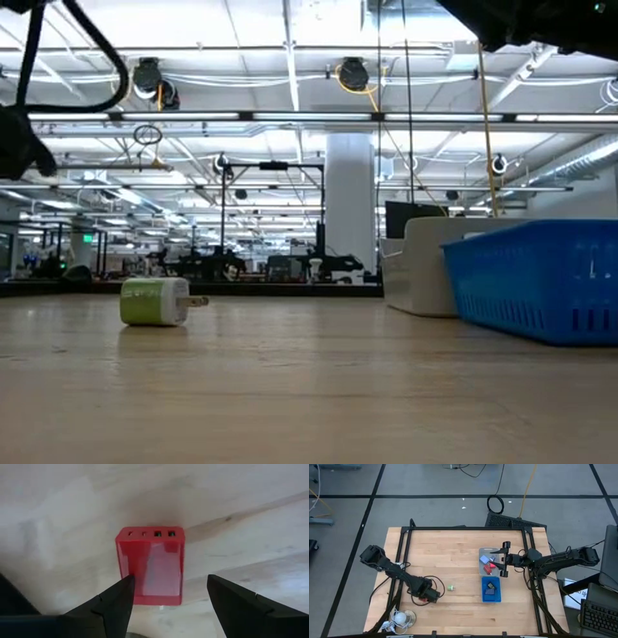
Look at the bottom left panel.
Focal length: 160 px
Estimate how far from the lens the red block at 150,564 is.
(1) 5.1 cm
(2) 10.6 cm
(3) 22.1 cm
(2) 10.6 cm
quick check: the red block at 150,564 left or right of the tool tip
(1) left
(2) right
(1) left
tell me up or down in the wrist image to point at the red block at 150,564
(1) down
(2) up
(2) up
